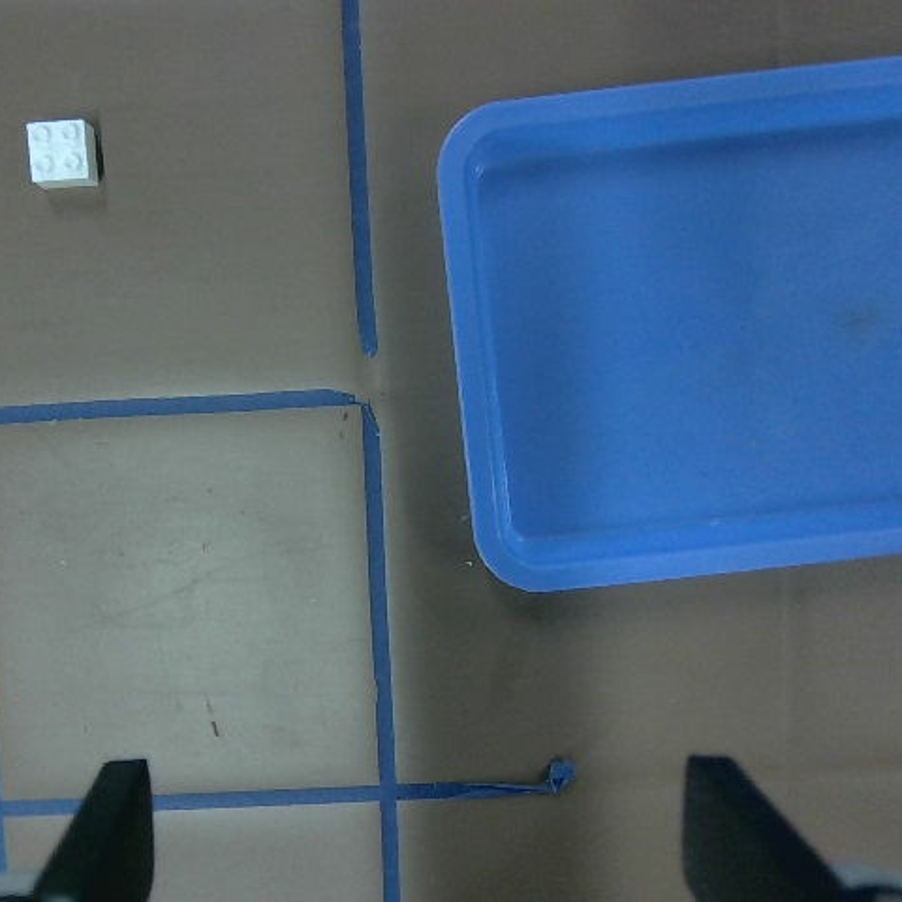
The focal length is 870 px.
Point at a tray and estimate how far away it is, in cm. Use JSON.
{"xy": [698, 271], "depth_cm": 49.4}
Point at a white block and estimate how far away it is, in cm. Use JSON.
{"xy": [62, 160], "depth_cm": 48.1}
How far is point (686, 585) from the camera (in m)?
0.510
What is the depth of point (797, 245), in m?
0.492
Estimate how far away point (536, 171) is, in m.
0.491
